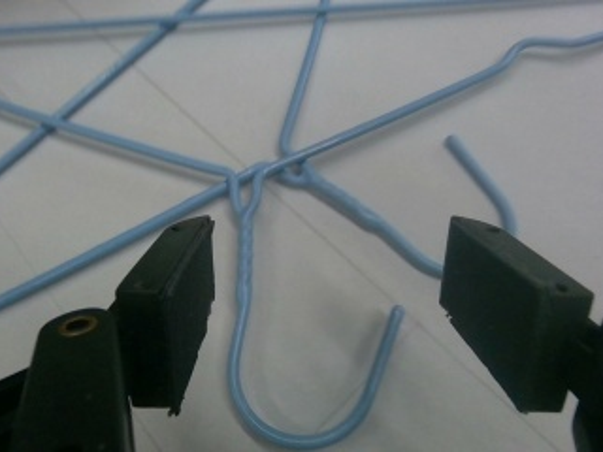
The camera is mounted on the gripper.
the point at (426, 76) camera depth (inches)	7.8
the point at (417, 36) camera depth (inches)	8.3
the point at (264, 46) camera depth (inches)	8.2
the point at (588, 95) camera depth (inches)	7.6
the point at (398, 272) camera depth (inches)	6.2
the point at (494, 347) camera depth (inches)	3.2
